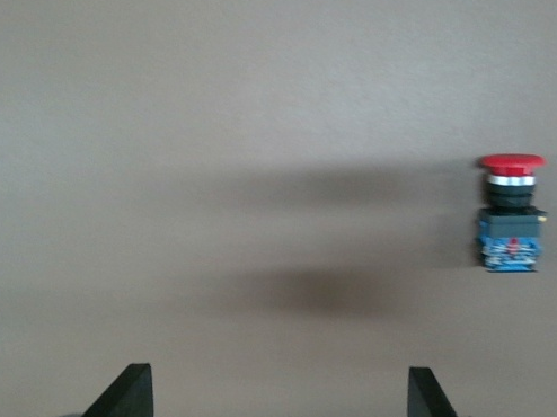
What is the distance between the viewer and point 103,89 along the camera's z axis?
343mm

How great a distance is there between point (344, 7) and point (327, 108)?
2.73 inches

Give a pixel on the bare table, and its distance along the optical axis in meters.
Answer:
(276,409), 0.360 meters

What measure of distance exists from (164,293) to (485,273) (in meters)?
0.252

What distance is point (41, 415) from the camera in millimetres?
404

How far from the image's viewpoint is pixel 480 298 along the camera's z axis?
0.314 meters

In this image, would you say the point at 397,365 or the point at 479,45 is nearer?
the point at 479,45

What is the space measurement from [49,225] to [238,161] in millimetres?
170

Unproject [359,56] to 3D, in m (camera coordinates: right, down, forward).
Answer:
(0.057, -0.106, 0.304)

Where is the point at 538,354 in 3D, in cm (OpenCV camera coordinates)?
(19.7, 11.1, 31.2)

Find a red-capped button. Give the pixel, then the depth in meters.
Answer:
(510, 212), 0.278 meters

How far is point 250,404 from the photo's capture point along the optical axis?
1.193 feet

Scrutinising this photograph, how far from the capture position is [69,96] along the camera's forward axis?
1.146 feet

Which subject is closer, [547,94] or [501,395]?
[547,94]

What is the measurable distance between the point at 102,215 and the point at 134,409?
25.0 cm

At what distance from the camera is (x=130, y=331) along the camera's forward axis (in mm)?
373

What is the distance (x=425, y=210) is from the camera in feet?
1.022

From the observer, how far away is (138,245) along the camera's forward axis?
0.359 meters

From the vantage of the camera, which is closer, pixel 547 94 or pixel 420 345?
pixel 547 94
